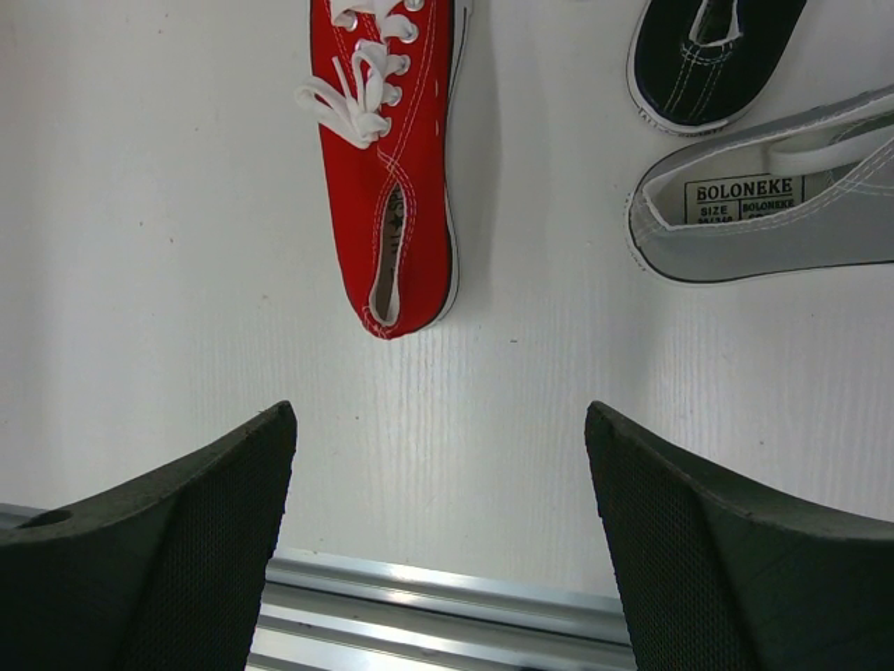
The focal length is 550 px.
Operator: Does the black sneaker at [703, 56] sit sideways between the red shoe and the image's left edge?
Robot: no
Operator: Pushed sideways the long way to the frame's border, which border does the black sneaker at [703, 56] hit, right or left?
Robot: left
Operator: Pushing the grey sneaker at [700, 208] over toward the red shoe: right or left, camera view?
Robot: left
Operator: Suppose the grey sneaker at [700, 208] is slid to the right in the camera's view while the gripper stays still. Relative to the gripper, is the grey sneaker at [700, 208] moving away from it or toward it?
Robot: away from it
